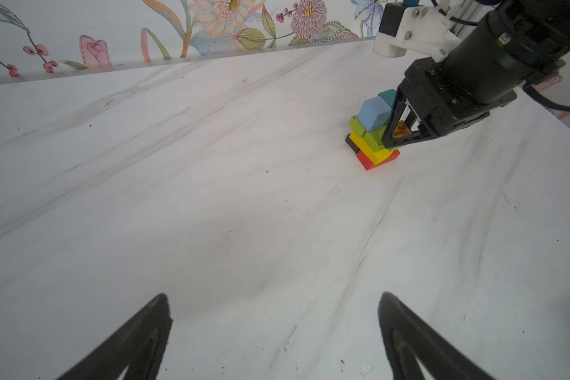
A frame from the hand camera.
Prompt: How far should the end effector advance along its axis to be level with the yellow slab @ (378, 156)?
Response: 237 millimeters

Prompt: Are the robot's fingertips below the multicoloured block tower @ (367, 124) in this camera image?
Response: yes

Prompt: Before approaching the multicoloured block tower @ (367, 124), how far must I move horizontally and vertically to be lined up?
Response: right by 138 millimeters, up by 22 millimeters

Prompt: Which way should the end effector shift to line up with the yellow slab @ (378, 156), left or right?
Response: right

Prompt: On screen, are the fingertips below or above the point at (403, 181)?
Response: below

